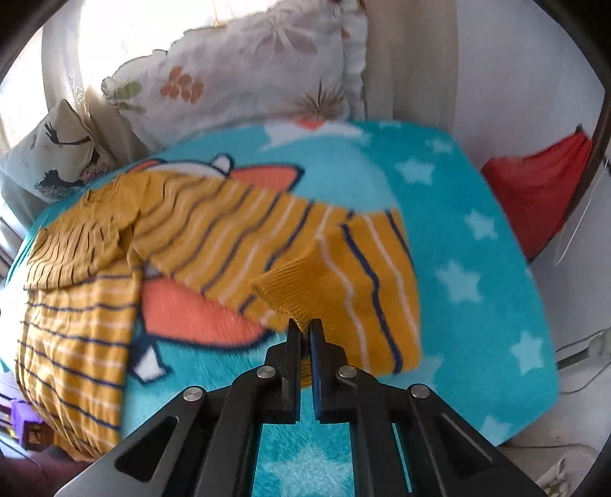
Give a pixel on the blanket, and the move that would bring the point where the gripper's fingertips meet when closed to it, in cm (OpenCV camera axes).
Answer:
[458,268], offset (15.8, -3.2, 7.1)

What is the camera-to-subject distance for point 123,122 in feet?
1.138

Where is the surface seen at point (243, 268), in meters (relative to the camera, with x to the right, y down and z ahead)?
(-0.054, 0.005, 0.214)

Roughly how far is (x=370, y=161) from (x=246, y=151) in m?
0.193

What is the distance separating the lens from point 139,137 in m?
0.364

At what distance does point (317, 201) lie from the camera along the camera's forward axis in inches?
10.11

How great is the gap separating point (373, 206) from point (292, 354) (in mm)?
201

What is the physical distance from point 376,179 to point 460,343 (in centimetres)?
21.1

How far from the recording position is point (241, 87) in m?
0.297

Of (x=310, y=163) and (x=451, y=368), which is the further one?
(x=310, y=163)

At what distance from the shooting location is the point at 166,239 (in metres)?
0.243

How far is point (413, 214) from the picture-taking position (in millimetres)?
239

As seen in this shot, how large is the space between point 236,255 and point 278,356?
5.82 inches

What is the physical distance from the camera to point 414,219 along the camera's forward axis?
0.235m

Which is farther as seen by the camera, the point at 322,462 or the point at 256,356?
the point at 256,356

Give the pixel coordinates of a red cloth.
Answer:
(542, 191)

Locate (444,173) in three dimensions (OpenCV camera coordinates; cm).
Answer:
(20.8, -13.1, 27.8)

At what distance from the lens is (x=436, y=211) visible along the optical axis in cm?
24.1
